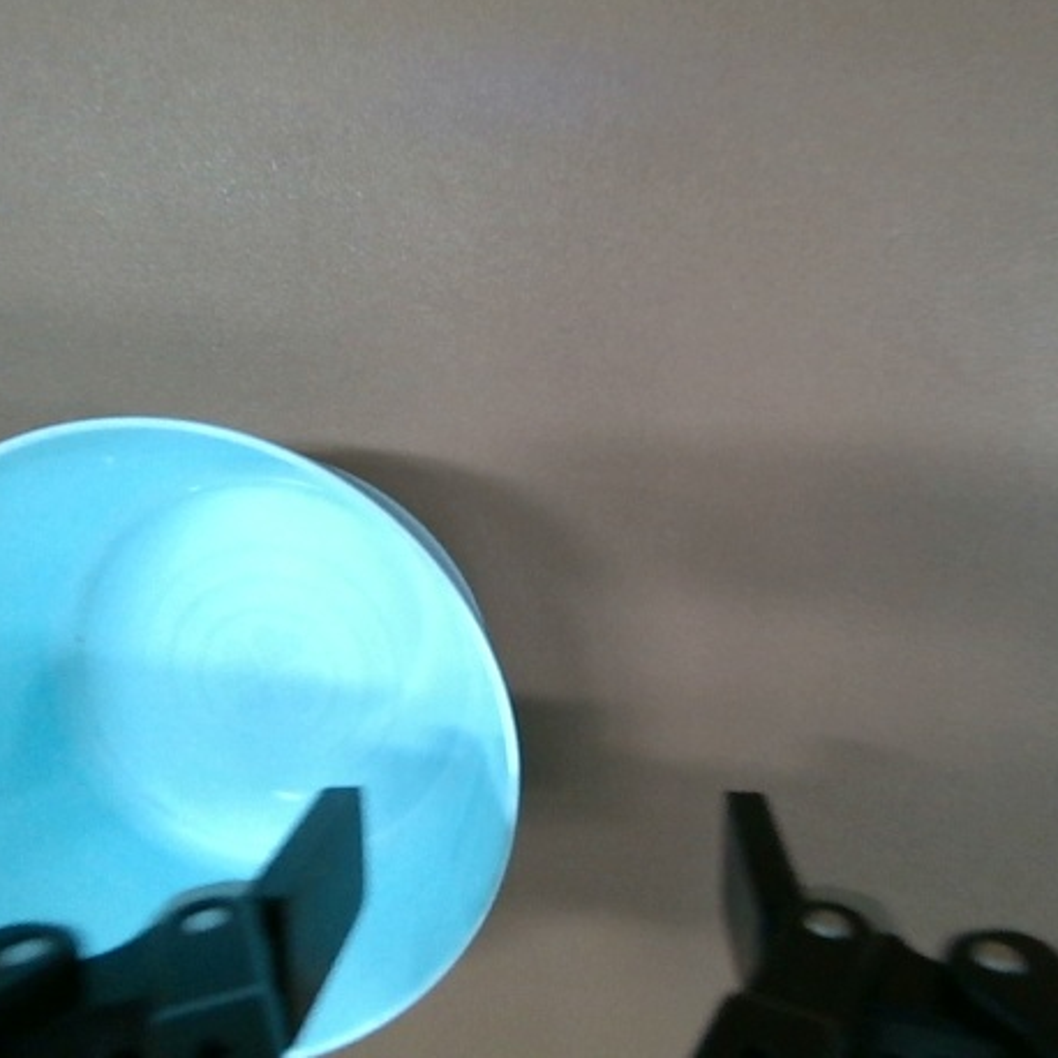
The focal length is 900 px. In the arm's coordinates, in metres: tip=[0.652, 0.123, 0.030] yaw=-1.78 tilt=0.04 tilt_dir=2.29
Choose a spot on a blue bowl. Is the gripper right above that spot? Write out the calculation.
Blue bowl: pixel (142, 666)
Going straight down, the gripper lands at: (561, 759)
Gap right in the picture ~ -0.088 m
Gap up in the picture ~ 0.023 m
Picture right, in the arm's axes = (cos(yaw), sin(yaw)) = (cos(-1.78), sin(-1.78)) = (-0.208, -0.978)
Picture up, in the arm's axes = (-sin(yaw), cos(yaw)) = (0.978, -0.208)
Move = gap right * picture right + gap up * picture up = -0.088 * (-0.208, -0.978) + 0.023 * (0.978, -0.208) = (0.041, 0.081) m
Target = tip + move = (0.652, 0.123) + (0.041, 0.081) = (0.693, 0.204) m
Length of the move = sqrt(0.041**2 + 0.081**2) = 0.091 m
Lined up (within 0.02 m)? 0.091 >= 0.02, so no
